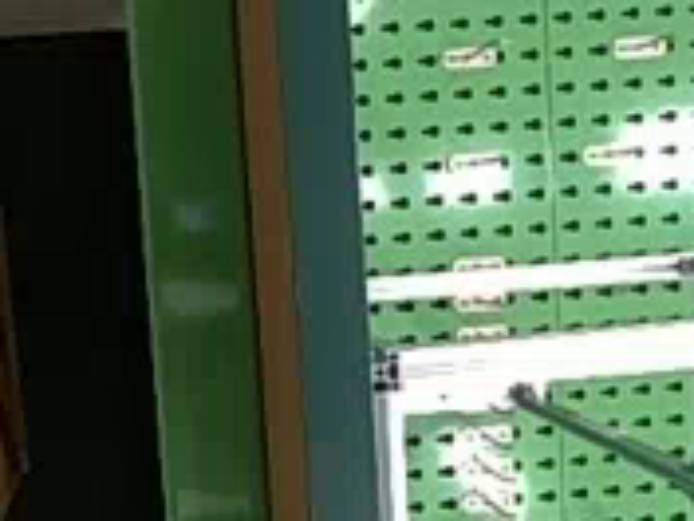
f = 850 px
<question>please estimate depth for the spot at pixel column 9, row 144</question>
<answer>118.9 cm</answer>
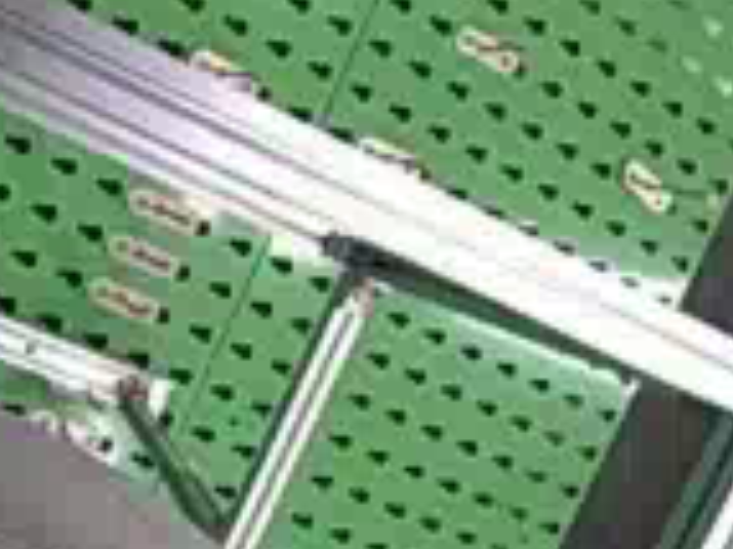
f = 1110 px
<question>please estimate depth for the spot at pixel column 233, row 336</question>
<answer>117.9 cm</answer>
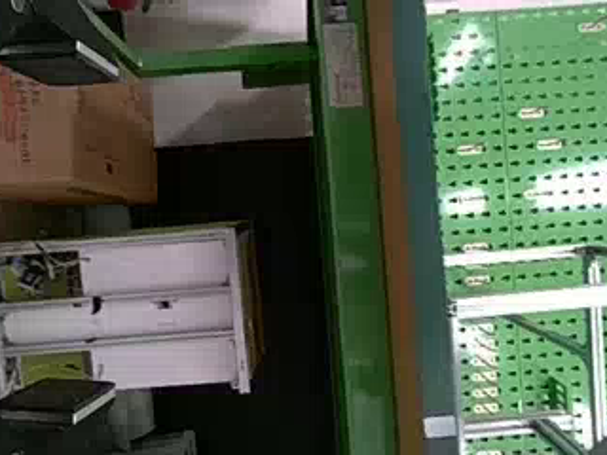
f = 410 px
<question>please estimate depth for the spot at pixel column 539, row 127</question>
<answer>124.1 cm</answer>
